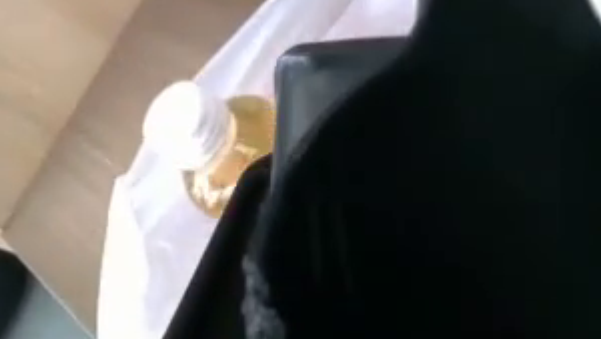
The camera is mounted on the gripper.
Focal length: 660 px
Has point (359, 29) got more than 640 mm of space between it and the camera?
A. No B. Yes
A. No
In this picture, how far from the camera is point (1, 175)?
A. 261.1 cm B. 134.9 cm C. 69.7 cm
C. 69.7 cm
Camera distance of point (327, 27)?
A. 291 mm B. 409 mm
B. 409 mm
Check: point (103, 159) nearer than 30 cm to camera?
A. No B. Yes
A. No
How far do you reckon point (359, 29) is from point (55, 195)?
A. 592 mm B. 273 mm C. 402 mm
C. 402 mm
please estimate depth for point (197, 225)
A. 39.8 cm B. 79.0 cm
A. 39.8 cm
